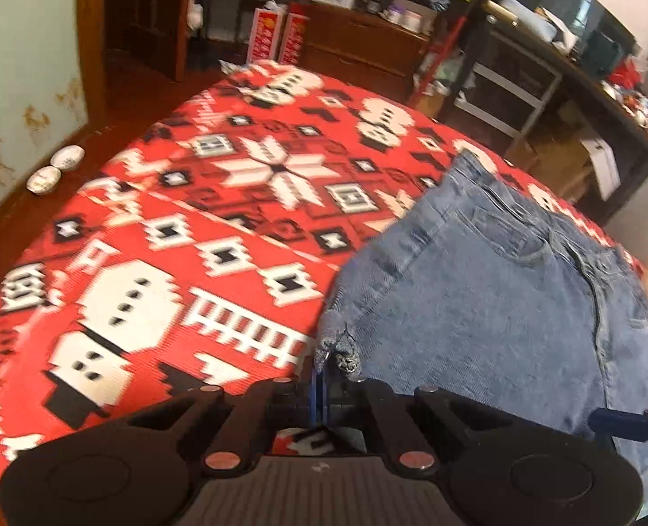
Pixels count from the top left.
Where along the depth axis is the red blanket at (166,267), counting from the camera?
18.8 cm.
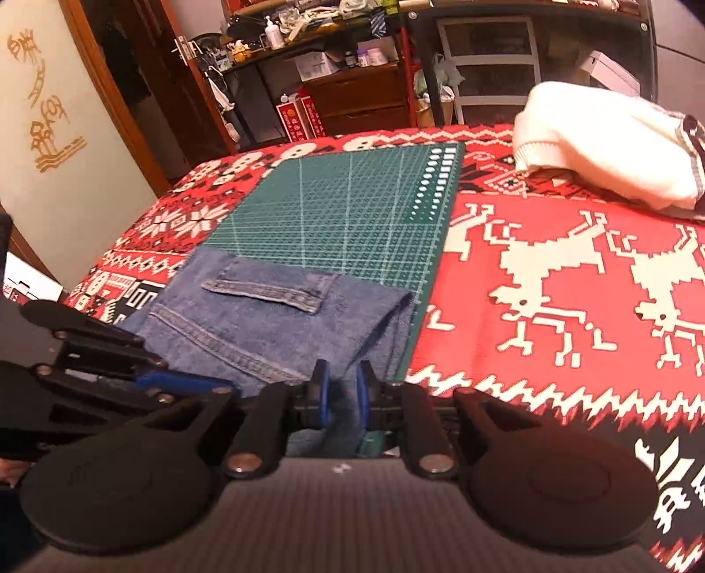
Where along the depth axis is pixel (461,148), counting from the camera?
38.1 cm.
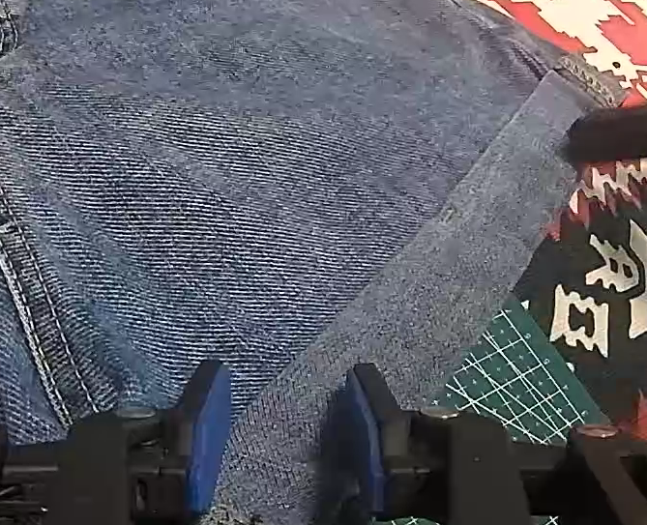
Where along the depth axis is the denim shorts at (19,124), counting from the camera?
19.2 cm.
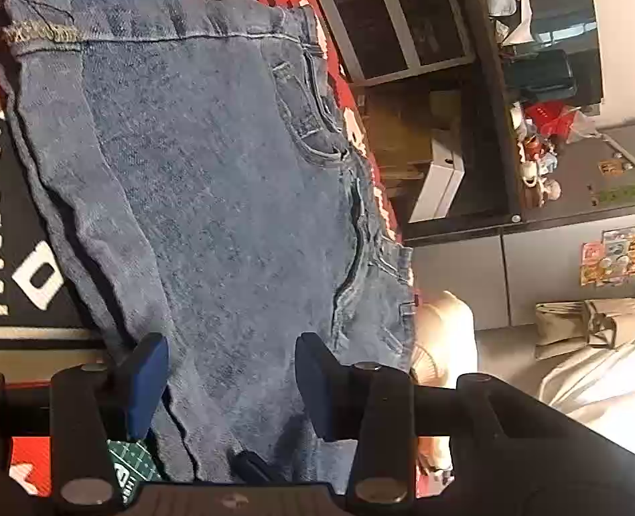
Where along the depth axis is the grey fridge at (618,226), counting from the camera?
152.7 cm.
